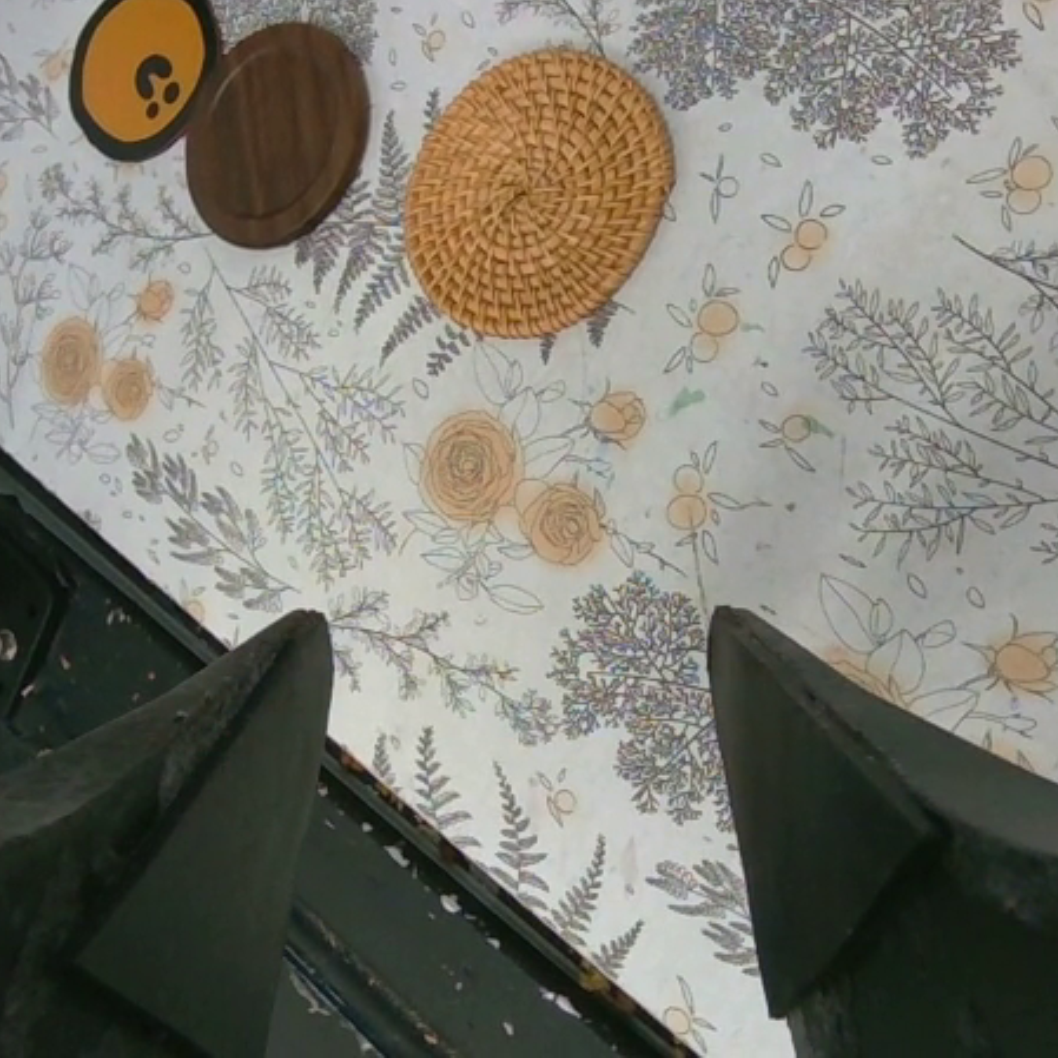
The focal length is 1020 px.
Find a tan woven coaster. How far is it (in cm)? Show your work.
Location: (545, 163)
Endpoints: (470, 326), (602, 60)
Apparent span = √((602 − 470)² + (326 − 60)²) = 297 px
Real span ≈ 9.8 cm
Distance from the camera = focal length × real span ÷ apparent span = 1020 × 9.8 ÷ 297 = 33.7 cm
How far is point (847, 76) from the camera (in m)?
0.304
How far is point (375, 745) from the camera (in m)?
0.366
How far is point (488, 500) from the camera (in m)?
0.351
